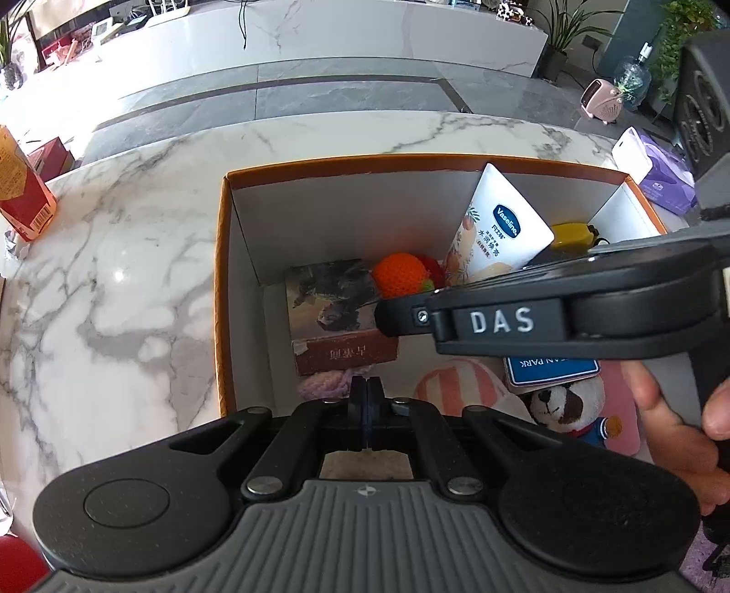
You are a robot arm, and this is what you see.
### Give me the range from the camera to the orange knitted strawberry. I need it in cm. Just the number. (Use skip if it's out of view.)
22.3

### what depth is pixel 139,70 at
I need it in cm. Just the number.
95.7

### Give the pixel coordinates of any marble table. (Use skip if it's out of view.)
114,273

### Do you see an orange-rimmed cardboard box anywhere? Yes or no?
yes

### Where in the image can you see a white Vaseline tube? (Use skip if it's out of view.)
497,227

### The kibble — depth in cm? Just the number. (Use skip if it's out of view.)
skip

